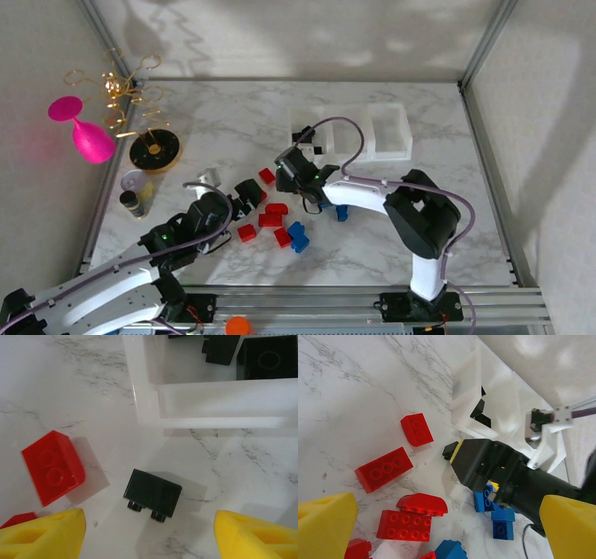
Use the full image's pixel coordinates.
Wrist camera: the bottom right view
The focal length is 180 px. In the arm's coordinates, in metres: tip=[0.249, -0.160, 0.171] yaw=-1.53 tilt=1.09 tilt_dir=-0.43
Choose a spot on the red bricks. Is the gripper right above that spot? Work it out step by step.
Red bricks: pixel (384, 469)
Where the gripper would land: (356, 511)
Gap right in the picture ~ 0.017 m
Gap up in the picture ~ 0.049 m
Picture right, in the arm's axes = (cos(yaw), sin(yaw)) = (cos(-1.53), sin(-1.53)) = (0.041, -0.999)
Picture up, in the arm's axes = (-sin(yaw), cos(yaw)) = (0.999, 0.041)
Move = gap right * picture right + gap up * picture up = 0.017 * (0.041, -0.999) + 0.049 * (0.999, 0.041) = (0.050, -0.015) m
Goal = tip + move = (0.249, -0.160) + (0.050, -0.015) = (0.299, -0.175) m
Length of the move = sqrt(0.050**2 + (-0.015)**2) = 0.052 m
Lined up (within 0.02 m)? 0.052 >= 0.02, so no
